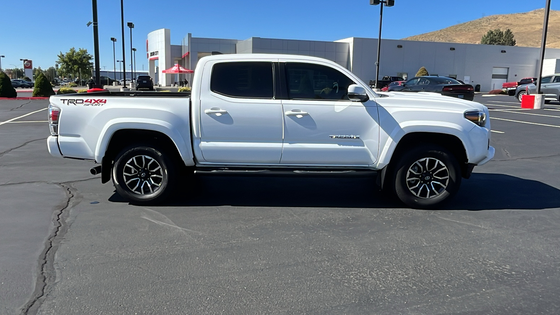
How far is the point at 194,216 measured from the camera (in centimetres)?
533

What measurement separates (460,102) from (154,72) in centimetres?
6752

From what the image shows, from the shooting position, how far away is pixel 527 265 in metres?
4.10

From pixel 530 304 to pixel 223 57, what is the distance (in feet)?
14.0

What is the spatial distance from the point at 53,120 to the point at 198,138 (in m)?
1.89

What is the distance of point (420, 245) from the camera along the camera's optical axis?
454 centimetres

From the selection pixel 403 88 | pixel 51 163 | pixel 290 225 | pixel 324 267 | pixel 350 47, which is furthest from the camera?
pixel 350 47

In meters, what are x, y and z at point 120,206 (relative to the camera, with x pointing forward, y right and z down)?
(5.69, -2.07, 0.63)

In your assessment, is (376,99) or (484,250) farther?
(376,99)

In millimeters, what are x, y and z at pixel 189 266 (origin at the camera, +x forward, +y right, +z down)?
(3925, -801, 968)

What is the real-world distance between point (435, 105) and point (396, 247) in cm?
209

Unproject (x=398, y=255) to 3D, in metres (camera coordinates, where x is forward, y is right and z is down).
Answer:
(4.28, 1.13, 0.93)

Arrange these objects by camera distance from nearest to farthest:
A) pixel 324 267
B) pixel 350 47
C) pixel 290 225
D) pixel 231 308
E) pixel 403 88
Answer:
pixel 231 308
pixel 324 267
pixel 290 225
pixel 403 88
pixel 350 47

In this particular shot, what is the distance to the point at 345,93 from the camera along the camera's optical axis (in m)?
5.66

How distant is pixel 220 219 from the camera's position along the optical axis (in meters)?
5.22

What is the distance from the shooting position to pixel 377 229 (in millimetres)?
4983

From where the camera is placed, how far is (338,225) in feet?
16.7

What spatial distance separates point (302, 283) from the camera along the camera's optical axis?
3655mm

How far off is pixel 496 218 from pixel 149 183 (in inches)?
170

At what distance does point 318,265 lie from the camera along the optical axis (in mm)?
4003

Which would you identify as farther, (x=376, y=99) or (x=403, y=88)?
(x=403, y=88)

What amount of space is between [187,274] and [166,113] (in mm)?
2402

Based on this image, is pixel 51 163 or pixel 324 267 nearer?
pixel 324 267
